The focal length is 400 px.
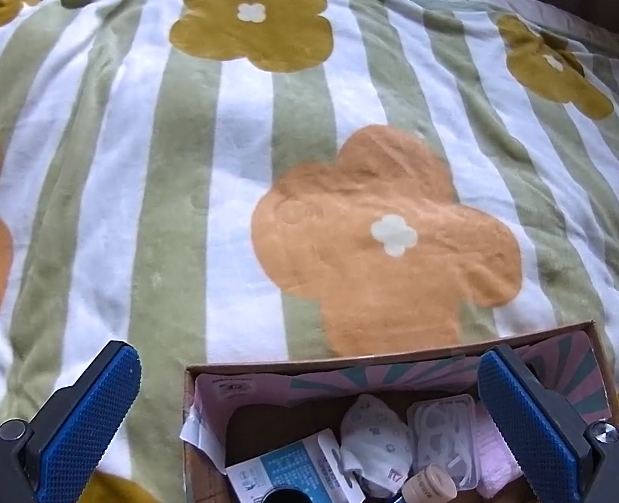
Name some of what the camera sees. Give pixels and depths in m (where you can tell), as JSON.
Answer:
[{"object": "beige round jar", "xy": [429, 489], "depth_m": 0.277}, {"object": "clear floss-pick case", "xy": [444, 430]}, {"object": "patterned pouch", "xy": [376, 440], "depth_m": 0.295}]

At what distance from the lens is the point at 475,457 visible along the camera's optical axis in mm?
301

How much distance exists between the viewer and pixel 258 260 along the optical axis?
39.7 centimetres

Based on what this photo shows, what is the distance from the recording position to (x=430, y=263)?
0.409 meters

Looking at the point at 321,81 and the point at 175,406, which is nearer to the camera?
the point at 175,406

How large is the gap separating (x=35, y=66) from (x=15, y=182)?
173 millimetres

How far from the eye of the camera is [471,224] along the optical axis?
1.447ft

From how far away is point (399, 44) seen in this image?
594mm

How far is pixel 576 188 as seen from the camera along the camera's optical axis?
1.594 feet

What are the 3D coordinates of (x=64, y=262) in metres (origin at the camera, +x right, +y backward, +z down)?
(-0.255, -0.365, 0.013)

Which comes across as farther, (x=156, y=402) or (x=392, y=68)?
(x=392, y=68)

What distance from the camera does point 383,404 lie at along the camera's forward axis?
1.052ft

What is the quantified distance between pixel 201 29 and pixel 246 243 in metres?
0.368

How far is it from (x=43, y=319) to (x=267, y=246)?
0.247m

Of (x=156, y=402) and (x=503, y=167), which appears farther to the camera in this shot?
(x=503, y=167)

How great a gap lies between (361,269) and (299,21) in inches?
16.83

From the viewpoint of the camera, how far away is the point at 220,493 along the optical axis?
0.258 m

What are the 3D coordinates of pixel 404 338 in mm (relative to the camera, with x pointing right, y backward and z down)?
(89, -366, 82)
